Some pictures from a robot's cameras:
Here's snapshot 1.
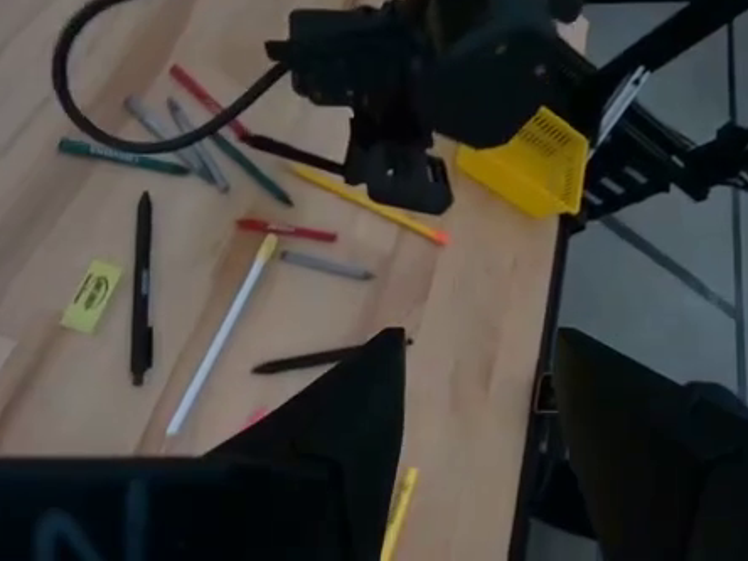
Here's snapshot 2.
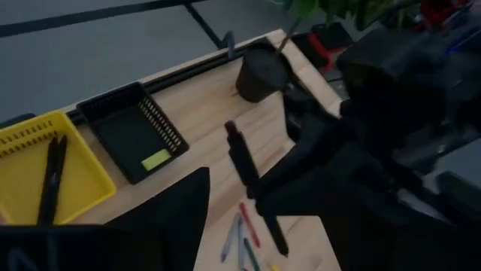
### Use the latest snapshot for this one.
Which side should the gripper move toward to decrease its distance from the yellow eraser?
Left

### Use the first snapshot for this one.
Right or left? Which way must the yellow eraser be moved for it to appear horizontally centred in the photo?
Right

